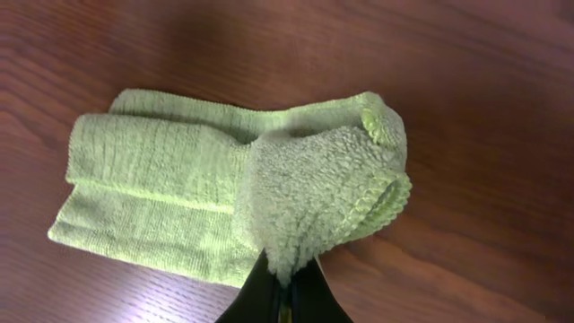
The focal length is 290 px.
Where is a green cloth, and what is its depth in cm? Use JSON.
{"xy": [210, 180], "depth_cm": 20.2}
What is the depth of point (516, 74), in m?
0.233
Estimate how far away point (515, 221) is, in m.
0.211
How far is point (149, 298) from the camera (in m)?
0.210
